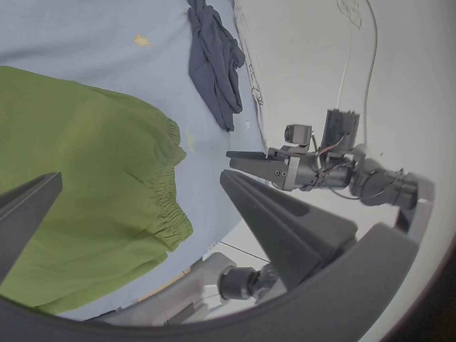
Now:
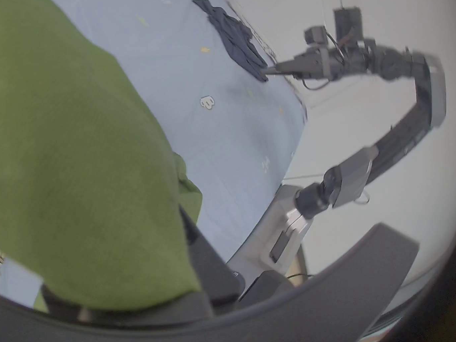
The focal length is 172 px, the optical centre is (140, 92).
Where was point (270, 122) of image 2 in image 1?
[202, 193]
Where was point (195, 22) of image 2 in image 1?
[159, 6]
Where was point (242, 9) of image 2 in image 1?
[248, 32]
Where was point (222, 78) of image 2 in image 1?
[143, 96]
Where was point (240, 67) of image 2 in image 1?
[197, 95]
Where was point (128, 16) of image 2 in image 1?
out of view
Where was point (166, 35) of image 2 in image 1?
out of view
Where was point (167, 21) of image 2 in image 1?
out of view
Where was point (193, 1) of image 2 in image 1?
out of view
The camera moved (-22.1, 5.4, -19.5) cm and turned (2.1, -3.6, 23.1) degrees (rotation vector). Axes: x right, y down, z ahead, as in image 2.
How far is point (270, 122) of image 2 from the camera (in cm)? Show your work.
In image 1: (202, 193)
Lens distortion: too large to triangulate
Depth: about 50.6 cm
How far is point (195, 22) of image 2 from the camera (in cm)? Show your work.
In image 1: (159, 6)
Lens distortion: too large to triangulate
Depth: about 60.1 cm
